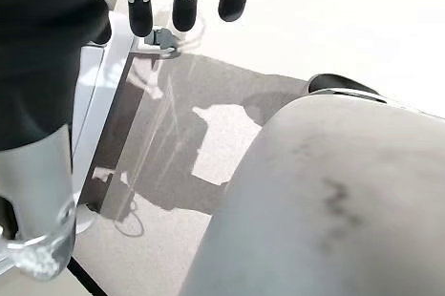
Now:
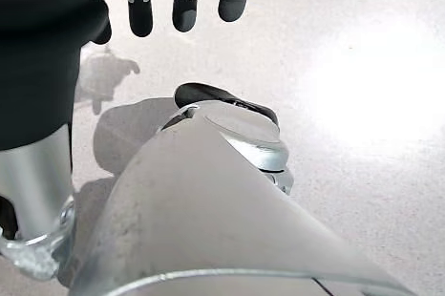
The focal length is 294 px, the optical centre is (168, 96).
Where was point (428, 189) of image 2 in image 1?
out of view
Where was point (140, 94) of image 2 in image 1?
[267, 68]
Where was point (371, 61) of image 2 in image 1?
out of view
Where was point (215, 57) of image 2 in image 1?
[367, 46]
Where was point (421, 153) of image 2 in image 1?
out of view
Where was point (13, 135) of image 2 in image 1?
on the gripper
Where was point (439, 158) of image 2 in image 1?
out of view
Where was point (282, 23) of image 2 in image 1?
out of view
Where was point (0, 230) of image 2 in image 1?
on the gripper
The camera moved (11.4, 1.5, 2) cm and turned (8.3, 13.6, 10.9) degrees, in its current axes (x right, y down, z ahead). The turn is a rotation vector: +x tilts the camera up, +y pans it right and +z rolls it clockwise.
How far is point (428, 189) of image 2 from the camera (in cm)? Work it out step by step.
In image 1: out of view, so can't triangulate
Depth by eye ≈ 51.0 cm
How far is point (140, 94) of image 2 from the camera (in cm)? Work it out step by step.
In image 1: (267, 68)
Lens distortion: small
Without the rotation = (267, 68) rotated by (-8.3, -13.6, -10.9) degrees = (191, 100)
Disparity in x = 191 - 140 = 51 px
Pixels from centre = 191 - 168 = 23 px
Depth = (focal length * move right - pixels from centre * move ahead) / disparity = (294 * 11.4 - 23 * 2) / 51 = (3351.6 - 46) / 51 = 3305.6 / 51 = 64.8 cm
